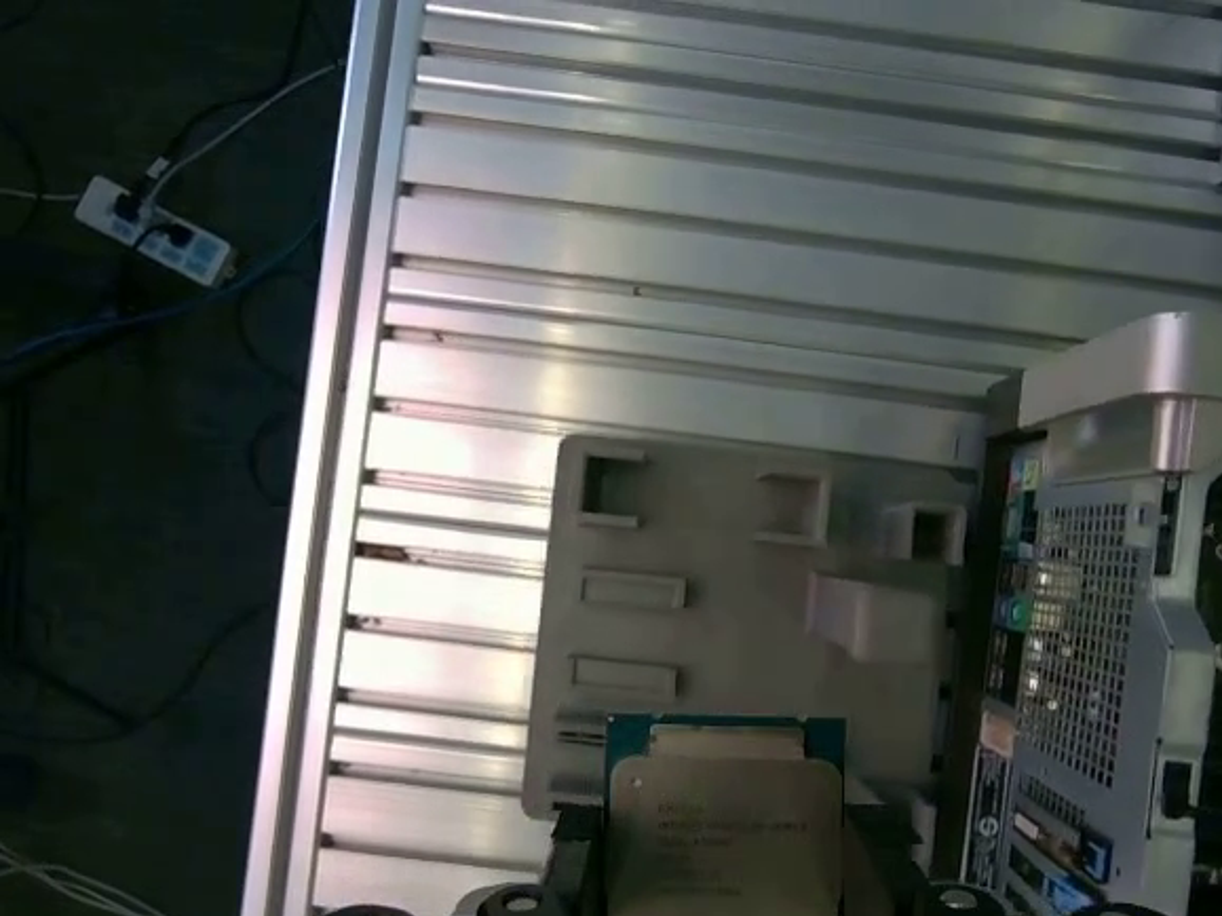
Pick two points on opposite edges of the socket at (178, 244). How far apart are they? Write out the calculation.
True size ≈ 24.0 cm
Edge pixels: (84, 196), (230, 271)
Size in the image = √((230 - 84)² + (271 - 196)²) = 164 px
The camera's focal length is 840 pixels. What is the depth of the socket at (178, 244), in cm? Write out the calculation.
Distance from the camera = focal length × true size / size in the image = 840 × 24.0 / 164 = 122.9 cm
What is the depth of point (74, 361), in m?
1.251
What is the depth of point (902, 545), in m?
0.420
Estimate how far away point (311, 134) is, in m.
1.274
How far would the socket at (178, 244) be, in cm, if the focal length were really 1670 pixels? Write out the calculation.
Distance from the camera = focal length × true size / size in the image = 1670 × 24.0 / 164 = 244.4 cm
